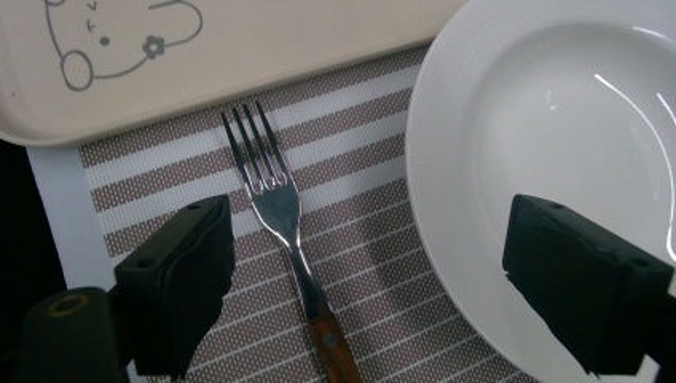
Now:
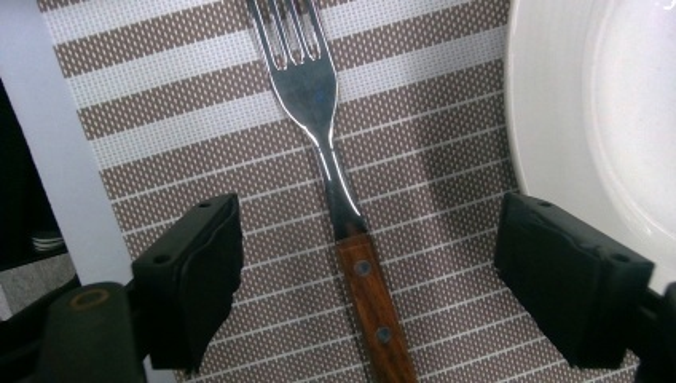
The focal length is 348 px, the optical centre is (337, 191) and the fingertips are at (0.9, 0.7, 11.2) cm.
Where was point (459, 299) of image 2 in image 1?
[406, 364]
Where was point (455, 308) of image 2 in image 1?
[404, 373]
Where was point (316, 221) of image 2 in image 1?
[291, 305]
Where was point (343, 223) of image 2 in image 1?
[313, 304]
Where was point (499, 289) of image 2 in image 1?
[444, 349]
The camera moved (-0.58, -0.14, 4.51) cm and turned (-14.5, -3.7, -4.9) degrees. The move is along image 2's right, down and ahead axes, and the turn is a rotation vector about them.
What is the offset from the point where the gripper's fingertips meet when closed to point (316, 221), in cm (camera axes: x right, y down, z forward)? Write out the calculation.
Match in image 1: (291, 305)
Lens distortion: small, but there's too little parallax to triangulate reliably
Depth by eye: about 13.3 cm
Right of the camera = (x - centre x) * depth / focal length = (316 - 337) * 13.3 / 348 = -0.8 cm
Down from the camera = (y - centre y) * depth / focal length = (221 - 191) * 13.3 / 348 = 1.1 cm
From the fingertips = (right, down, depth) - fingertips = (-0.8, 1.1, 13.3) - (0.9, 0.7, 11.2) = (-1.7, 0.4, 2.1) cm
If I closed now, would that point be between the fingertips? no
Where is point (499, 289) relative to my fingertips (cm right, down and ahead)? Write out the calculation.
Match in image 1: (444, 349)
Lens distortion: small
Without the rotation = (444, 349) rotated by (14.5, 3.7, 4.9) degrees = (450, 263)
Disparity in x = 450 - 499 = -49 px
Pixels from centre = 450 - 337 = 113 px
Depth = (focal length * move right - pixels from centre * move ahead) / disparity = (348 * (-0.58) - 113 * 4.51) / (-49) = (-201.84 - 509.63) / (-49) = -711.47 / (-49) = 14.5 cm
Right of the camera = (x - centre x) * depth / focal length = (499 - 337) * 14.5 / 348 = 6.8 cm
Down from the camera = (y - centre y) * depth / focal length = (289 - 191) * 14.5 / 348 = 4.1 cm
From the fingertips = (right, down, depth) - fingertips = (6.8, 4.1, 14.5) - (0.9, 0.7, 11.2) = (5.9, 3.4, 3.3) cm
If I closed now, would that point be between the fingertips? no
